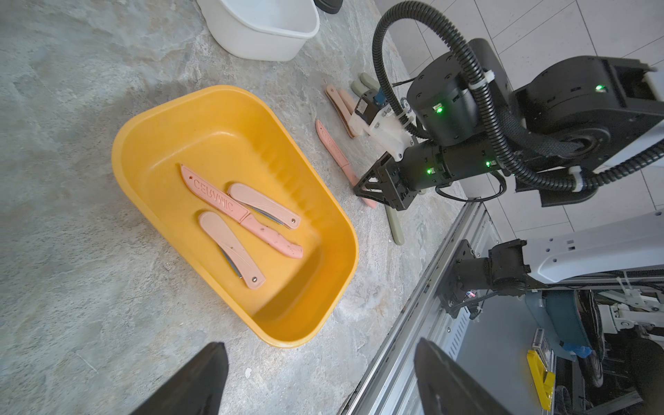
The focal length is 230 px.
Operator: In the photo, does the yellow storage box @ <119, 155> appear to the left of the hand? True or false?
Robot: true
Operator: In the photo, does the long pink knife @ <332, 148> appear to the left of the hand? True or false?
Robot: false
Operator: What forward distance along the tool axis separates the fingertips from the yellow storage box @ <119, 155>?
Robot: 11.4 cm
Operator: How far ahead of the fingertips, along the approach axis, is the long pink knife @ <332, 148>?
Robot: 33.6 cm
